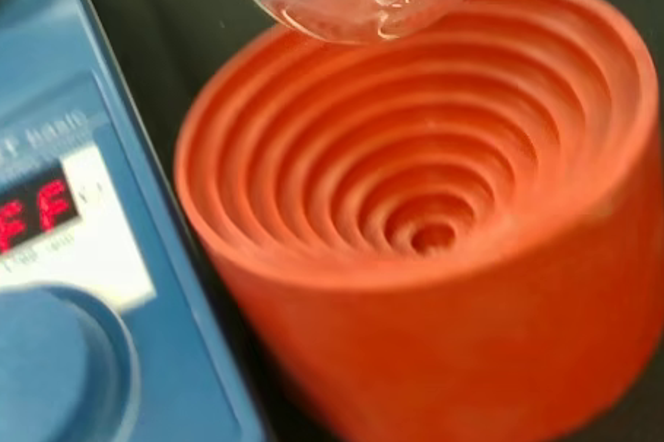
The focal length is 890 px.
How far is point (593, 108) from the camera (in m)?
0.17
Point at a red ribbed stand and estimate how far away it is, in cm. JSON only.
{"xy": [428, 210], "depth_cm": 20.5}
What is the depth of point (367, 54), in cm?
20.6
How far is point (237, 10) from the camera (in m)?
0.33
